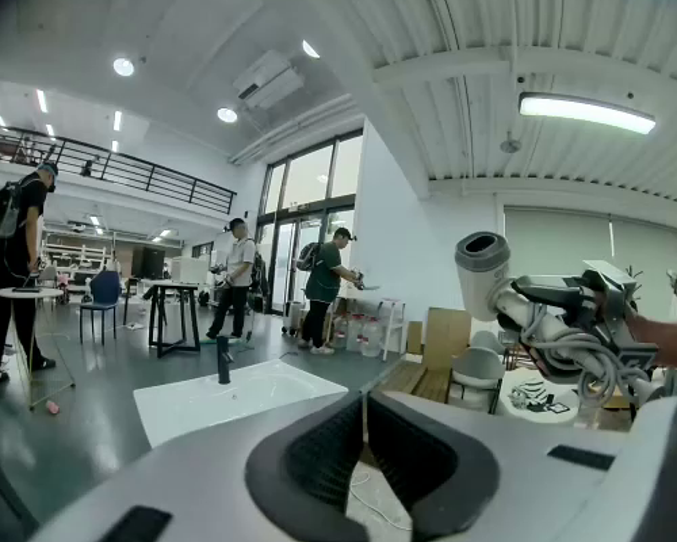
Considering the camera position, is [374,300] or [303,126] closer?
[374,300]

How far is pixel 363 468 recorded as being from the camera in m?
0.94

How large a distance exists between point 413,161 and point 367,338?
2227 millimetres

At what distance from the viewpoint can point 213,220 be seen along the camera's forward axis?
18.972 feet

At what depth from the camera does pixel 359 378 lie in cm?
178.4

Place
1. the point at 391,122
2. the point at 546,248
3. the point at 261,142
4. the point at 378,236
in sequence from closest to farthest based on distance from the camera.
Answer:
the point at 391,122
the point at 546,248
the point at 378,236
the point at 261,142

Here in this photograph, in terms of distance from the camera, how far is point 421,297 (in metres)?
2.74

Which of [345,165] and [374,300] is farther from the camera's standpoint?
[345,165]

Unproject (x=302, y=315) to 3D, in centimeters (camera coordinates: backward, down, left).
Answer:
(-305.0, 66.2, 55.2)

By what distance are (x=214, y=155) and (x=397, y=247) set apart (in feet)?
20.55

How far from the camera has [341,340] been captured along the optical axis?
278.2 cm

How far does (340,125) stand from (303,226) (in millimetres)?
2491

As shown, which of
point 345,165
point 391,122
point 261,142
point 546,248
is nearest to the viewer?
point 391,122

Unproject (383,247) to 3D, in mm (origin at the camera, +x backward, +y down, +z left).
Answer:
(-3172, -382, -709)

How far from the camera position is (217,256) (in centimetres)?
595.7

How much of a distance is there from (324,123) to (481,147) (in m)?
3.81

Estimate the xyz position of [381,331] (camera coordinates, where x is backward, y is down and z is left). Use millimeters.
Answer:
(-2495, 772, -541)

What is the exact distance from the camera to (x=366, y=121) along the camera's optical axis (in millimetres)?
3753

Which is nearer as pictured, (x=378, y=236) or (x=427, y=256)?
(x=427, y=256)

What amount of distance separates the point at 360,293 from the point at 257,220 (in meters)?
4.06

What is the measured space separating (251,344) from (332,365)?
1.14m

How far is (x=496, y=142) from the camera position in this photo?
1.67 meters

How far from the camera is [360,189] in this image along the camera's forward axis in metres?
3.55
